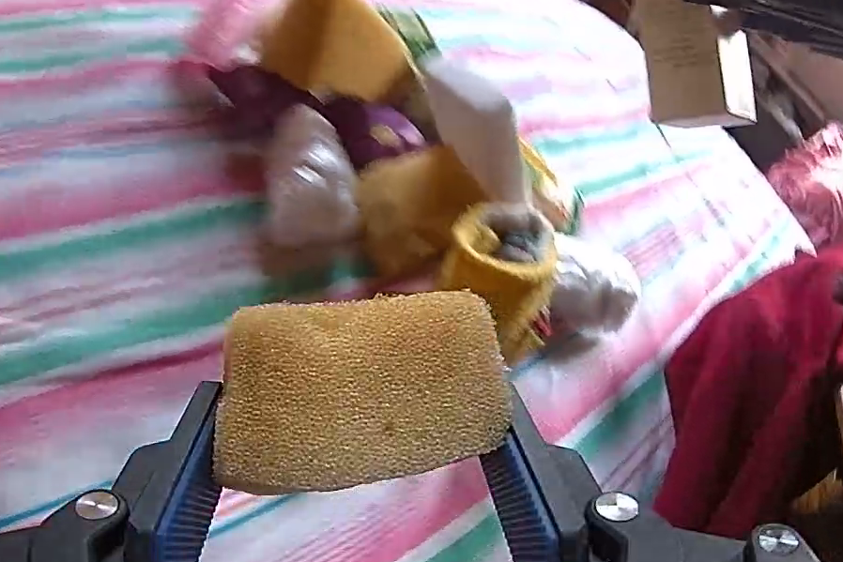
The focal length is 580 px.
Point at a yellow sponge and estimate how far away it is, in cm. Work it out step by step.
Location: (385, 387)
Edge pixels: (219, 404), (505, 381)
Span in pixels = sqrt((505 - 219)^2 + (404 - 381)^2) = 287 px
Real span: about 5.2 cm
Distance from the camera = focal length * real span / span in pixels = 580 * 5.2 / 287 = 10.5 cm
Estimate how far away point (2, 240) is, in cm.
20.6
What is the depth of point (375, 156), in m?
0.299
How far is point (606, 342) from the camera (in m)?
0.301
